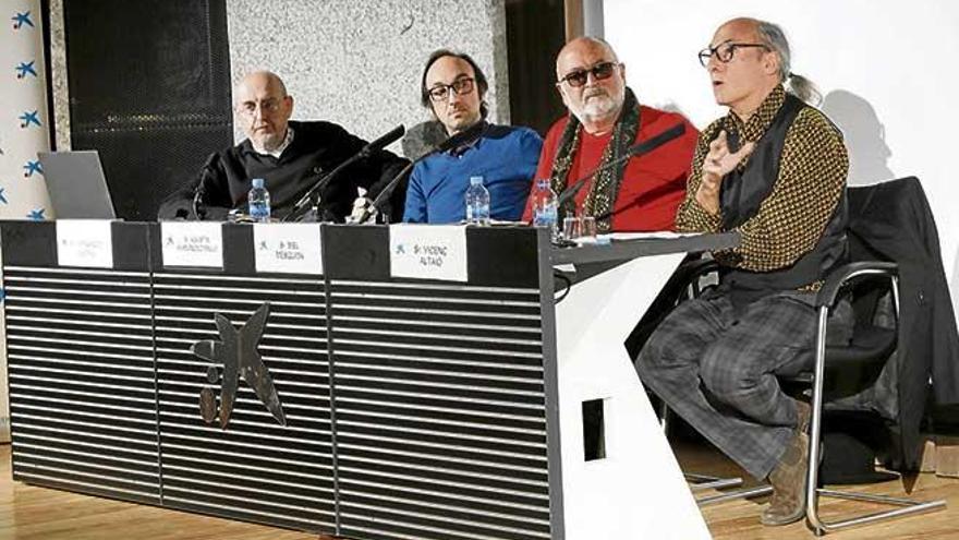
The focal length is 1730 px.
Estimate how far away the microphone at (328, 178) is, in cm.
478.5
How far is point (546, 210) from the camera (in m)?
4.242
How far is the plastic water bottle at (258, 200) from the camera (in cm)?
504.3
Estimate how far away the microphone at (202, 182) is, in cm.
598.8
